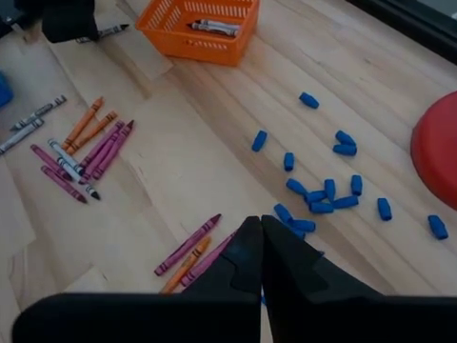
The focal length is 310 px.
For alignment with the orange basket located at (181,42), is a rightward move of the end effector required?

no

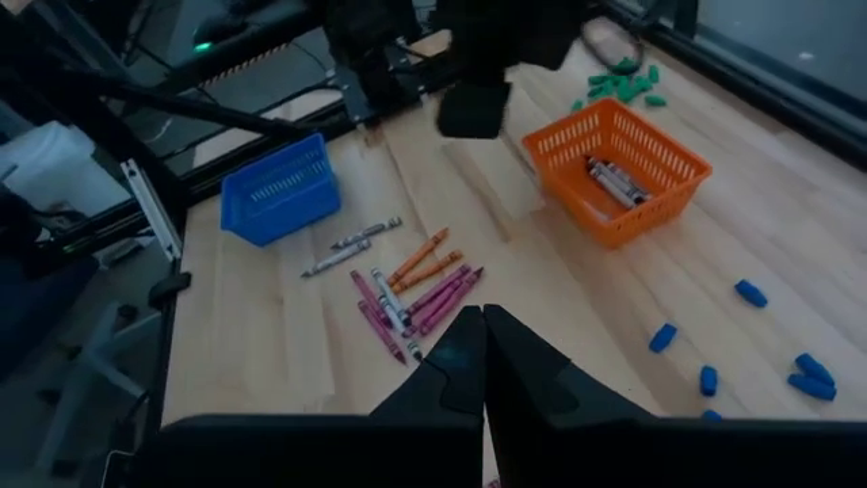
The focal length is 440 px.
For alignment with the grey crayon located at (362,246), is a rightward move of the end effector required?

no

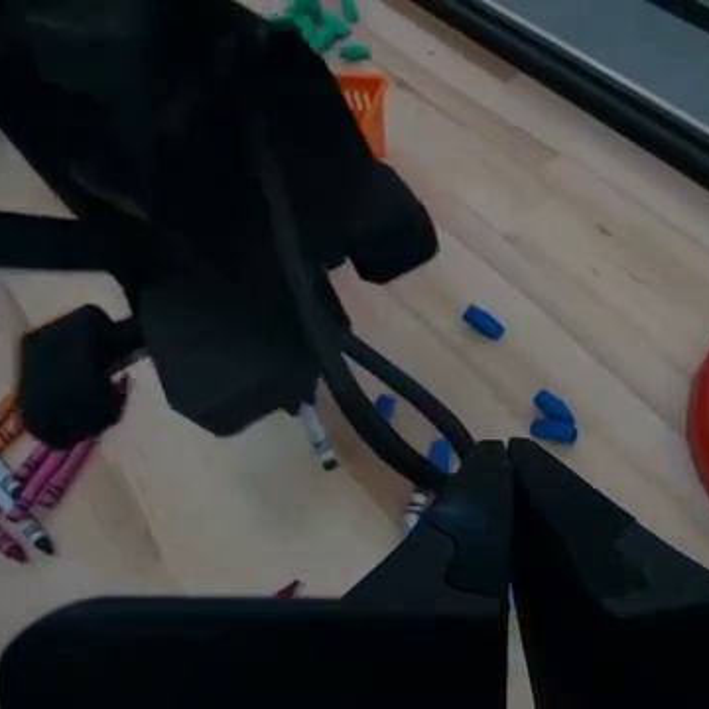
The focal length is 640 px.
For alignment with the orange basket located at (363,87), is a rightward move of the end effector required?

no

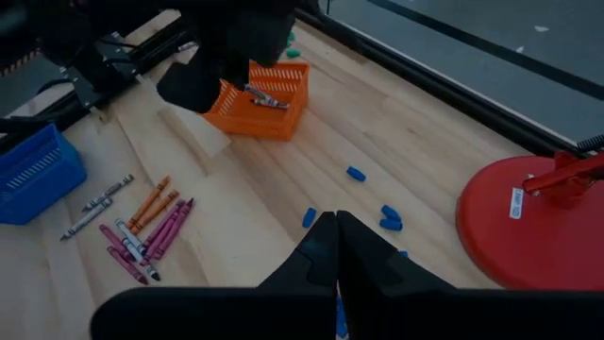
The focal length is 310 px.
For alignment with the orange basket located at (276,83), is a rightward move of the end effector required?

no

